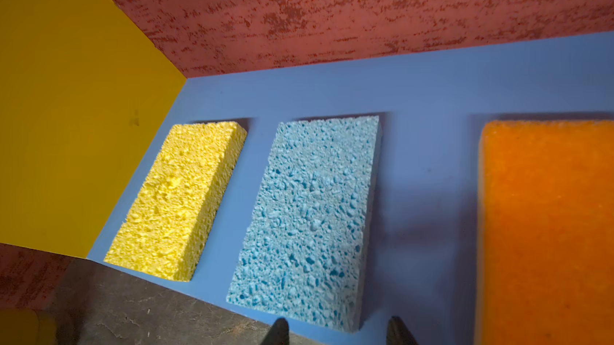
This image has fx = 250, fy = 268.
Operator: Rotate the picture 90 degrees anticlockwise: which edge, bottom or top, is the orange-faced sponge at [582, 339] now closer to?
Robot: Top.
Operator: To crop this photo so the yellow sponge at [157, 246] is cut out but the blue sponge at [300, 269] stays in, which side should be trimmed: right or left?
Robot: Left.
Operator: If the orange-faced sponge at [582, 339] shifted slightly right in the frame, would the horizontal distance between the orange-faced sponge at [582, 339] and the blue sponge at [300, 269] shrink?
Robot: No.
Operator: Relative to the yellow sponge at [157, 246], is steering to the right a move away from or toward it?
Robot: Away from.
Operator: If the orange-faced sponge at [582, 339] were moved to exactly where the blue sponge at [300, 269] is, would it look smaller in the photo?
Robot: Yes.
Operator: A robot must accept the correct claim about distance to the camera. Which does it accept: the blue sponge at [300, 269] is nearer or the orange-faced sponge at [582, 339] is nearer?
Robot: The orange-faced sponge is nearer.
